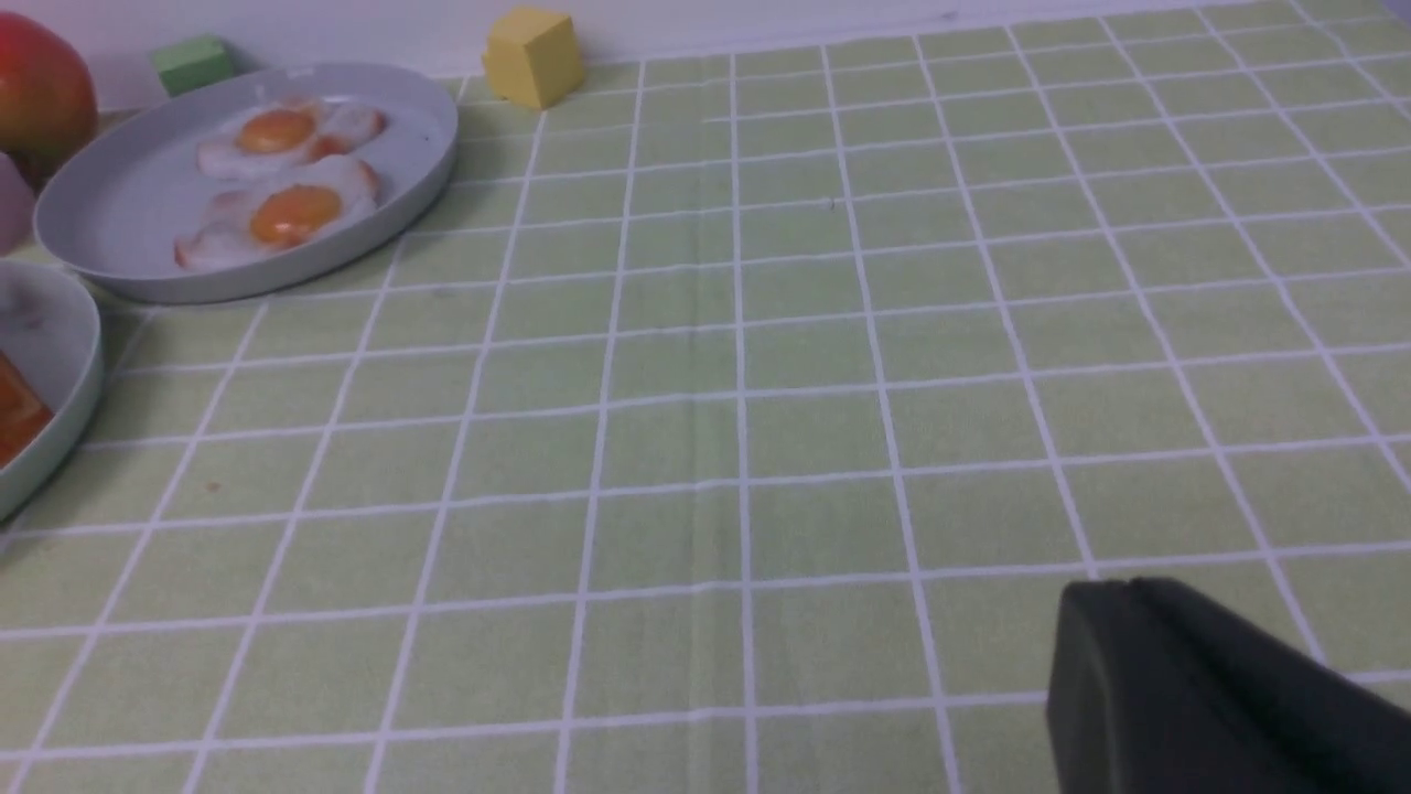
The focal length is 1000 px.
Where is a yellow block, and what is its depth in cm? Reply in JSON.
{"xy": [531, 58], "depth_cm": 48.7}
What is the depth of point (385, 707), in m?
0.27
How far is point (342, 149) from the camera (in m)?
0.48
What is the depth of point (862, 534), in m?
0.29
